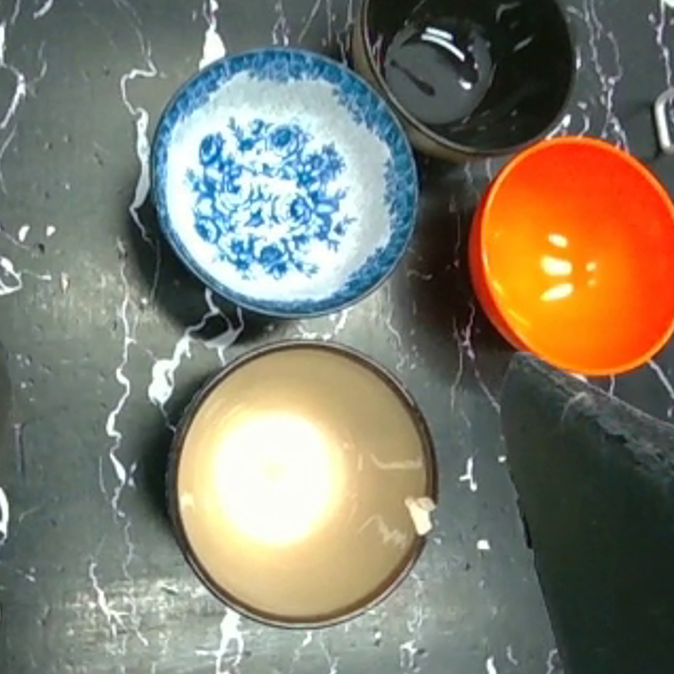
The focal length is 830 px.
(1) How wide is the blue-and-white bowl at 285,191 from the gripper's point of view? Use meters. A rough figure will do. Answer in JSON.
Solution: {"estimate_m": 0.12}
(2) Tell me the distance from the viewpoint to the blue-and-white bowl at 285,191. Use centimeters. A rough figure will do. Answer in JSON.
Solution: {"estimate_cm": 40}
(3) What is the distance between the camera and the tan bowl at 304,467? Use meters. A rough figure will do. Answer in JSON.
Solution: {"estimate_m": 0.38}
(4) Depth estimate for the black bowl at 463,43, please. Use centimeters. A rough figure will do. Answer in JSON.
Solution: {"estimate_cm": 43}
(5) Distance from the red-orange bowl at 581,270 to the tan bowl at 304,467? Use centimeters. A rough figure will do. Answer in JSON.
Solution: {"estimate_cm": 17}
